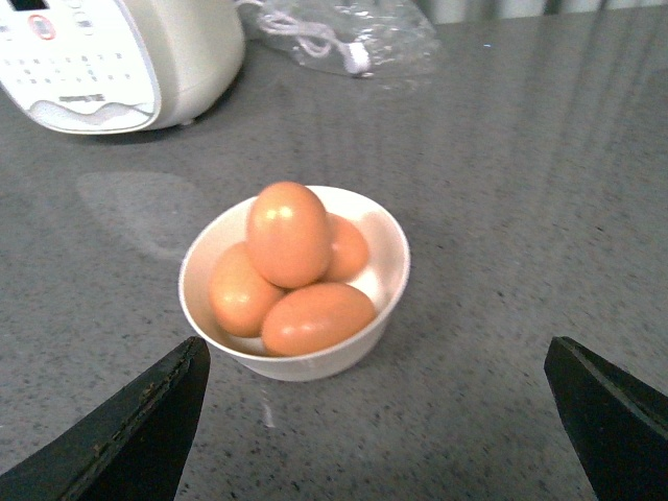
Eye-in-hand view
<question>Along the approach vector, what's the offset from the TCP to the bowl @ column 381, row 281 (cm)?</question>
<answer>around 12.1 centimetres</answer>
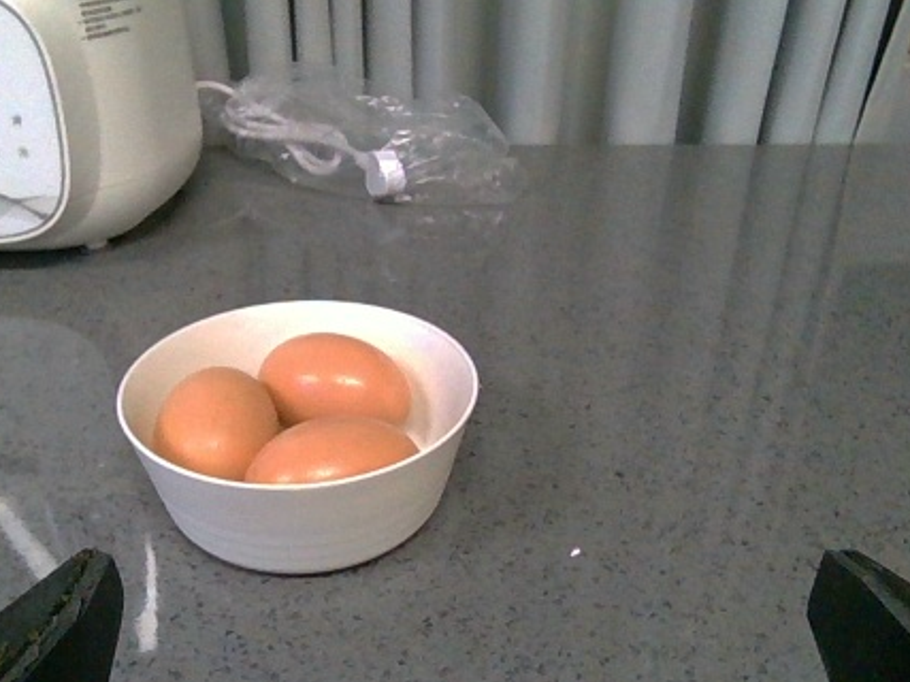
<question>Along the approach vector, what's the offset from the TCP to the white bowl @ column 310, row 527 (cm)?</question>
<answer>around 11.6 centimetres</answer>
